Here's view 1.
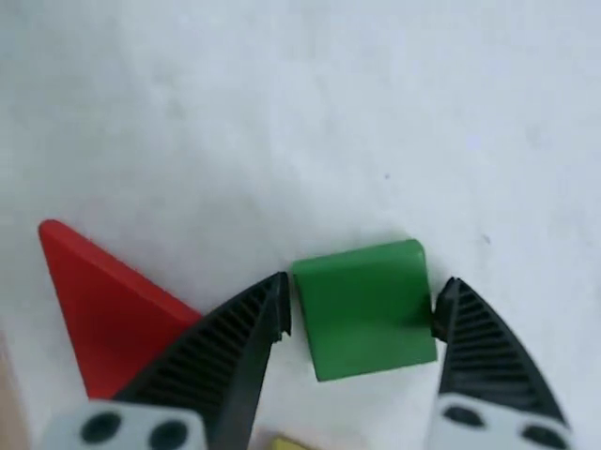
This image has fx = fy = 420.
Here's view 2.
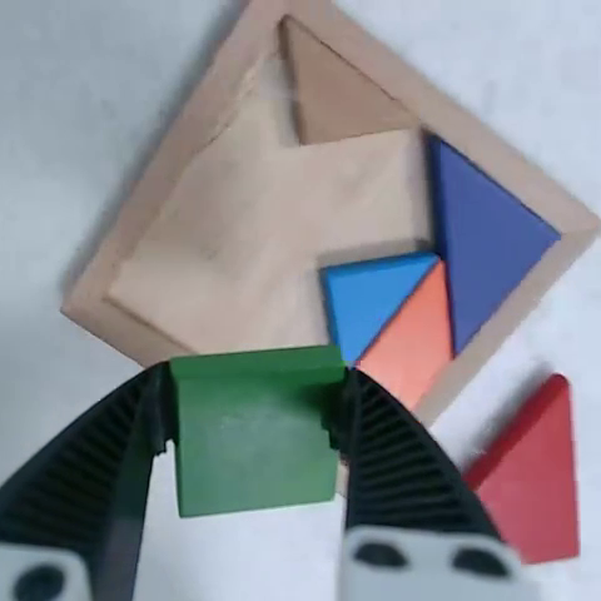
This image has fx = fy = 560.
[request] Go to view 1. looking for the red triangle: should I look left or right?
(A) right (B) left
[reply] B
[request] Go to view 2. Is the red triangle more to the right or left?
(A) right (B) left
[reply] A
